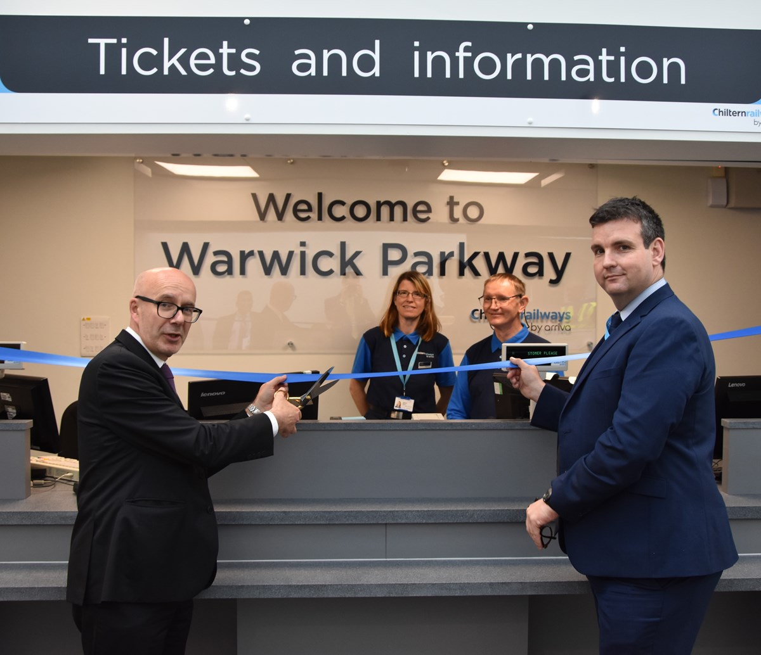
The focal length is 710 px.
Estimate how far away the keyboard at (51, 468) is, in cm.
310.7
